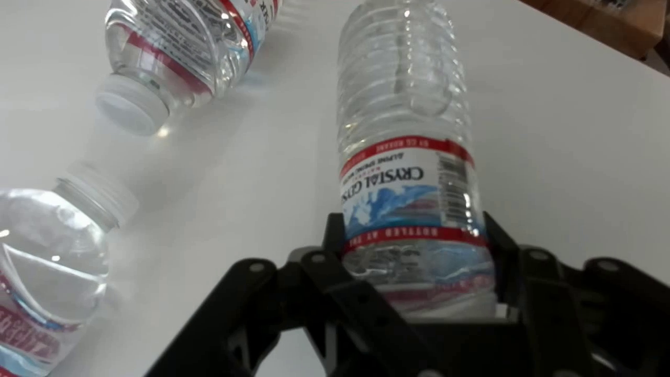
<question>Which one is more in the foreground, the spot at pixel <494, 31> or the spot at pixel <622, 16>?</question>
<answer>The spot at pixel <494, 31> and the spot at pixel <622, 16> differ in depth, and the closer of them is the spot at pixel <494, 31>.</answer>
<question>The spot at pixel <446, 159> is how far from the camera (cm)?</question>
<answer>In this image, the depth of the spot at pixel <446, 159> is roughly 15.0 centimetres.</answer>
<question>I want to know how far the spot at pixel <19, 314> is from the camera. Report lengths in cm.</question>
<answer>In camera coordinates, the spot at pixel <19, 314> has a depth of 11.4 centimetres.</answer>
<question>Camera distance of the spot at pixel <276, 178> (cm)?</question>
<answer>The distance between the camera and the spot at pixel <276, 178> comes out to 20.2 centimetres.</answer>
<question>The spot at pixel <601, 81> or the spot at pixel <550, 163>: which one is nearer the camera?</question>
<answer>Measured from the camera, the closer of the spot at pixel <601, 81> and the spot at pixel <550, 163> is the spot at pixel <550, 163>.</answer>
